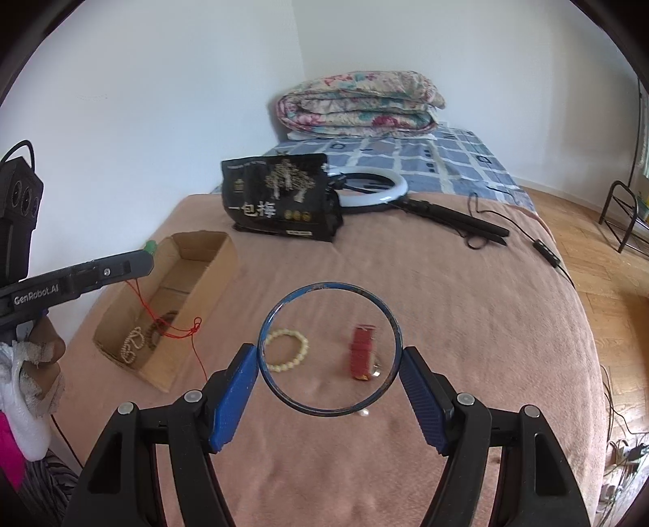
Question: How far into the scene is the spot at pixel <450, 275>, counting from the camera? Answer in a sentence.
Answer: The camera is separated from the spot at pixel <450, 275> by 34 cm.

Question: Who's farther from the camera here, the cardboard box at <203, 284> or the black snack bag at <280, 203>? Answer in a sentence.
Answer: Seen from the camera, of the cardboard box at <203, 284> and the black snack bag at <280, 203> the further one is the black snack bag.

Question: Give me the direct distance from the cardboard box at <203, 284> to the folded quilt at <357, 103>. Answer in a sentence.
Answer: A string stretched from the cardboard box at <203, 284> to the folded quilt at <357, 103> would measure 101 cm.

Question: How far apart are the black snack bag at <280, 203> and the spot at pixel <450, 275> in real space, point to point? Answer in a sentence.
Answer: The straight-line distance between the black snack bag at <280, 203> and the spot at pixel <450, 275> is 31 cm.

